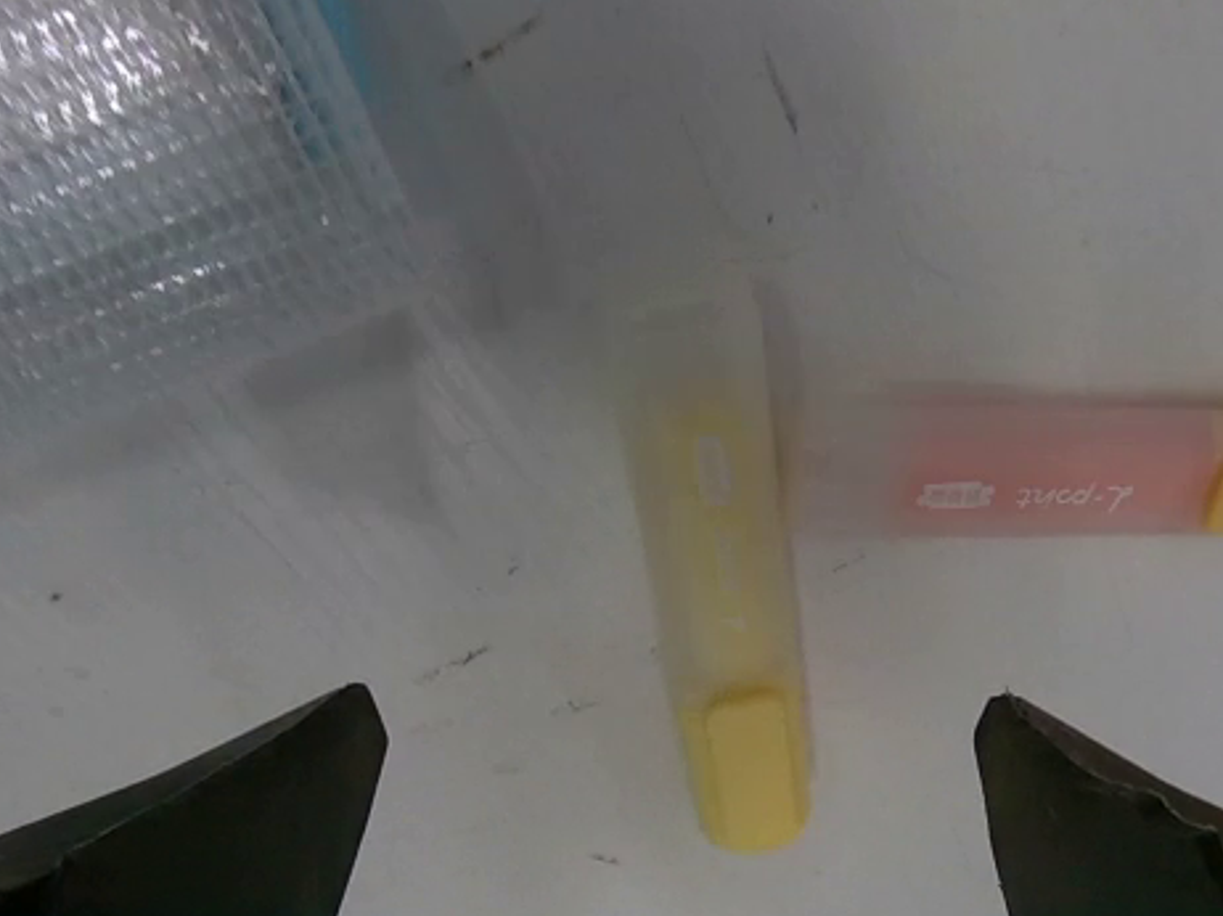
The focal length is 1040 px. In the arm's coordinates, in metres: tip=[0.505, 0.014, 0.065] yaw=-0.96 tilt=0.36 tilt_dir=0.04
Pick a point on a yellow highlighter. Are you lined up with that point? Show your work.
Yellow highlighter: at (694, 364)
Spot straight below the gripper: (638, 549)
Error right in the image ≈ 0.010 m
Error up in the image ≈ 0.035 m
Image right, in the arm's axes = (cos(yaw), sin(yaw)) = (cos(-0.96), sin(-0.96)) = (0.574, -0.819)
Image up, in the arm's axes = (-sin(yaw), cos(yaw)) = (0.819, 0.574)
Move = error right × image right + error up × image up = 0.010 × (0.574, -0.819) + 0.035 × (0.819, 0.574) = (0.034, 0.012) m
Goal = tip + move = (0.505, 0.014) + (0.034, 0.012) = (0.539, 0.026) m
Length of the move = √(0.034² + 0.012²) = 0.036 m
Lined up (within 0.02 m)? 0.036 ≥ 0.02, so no
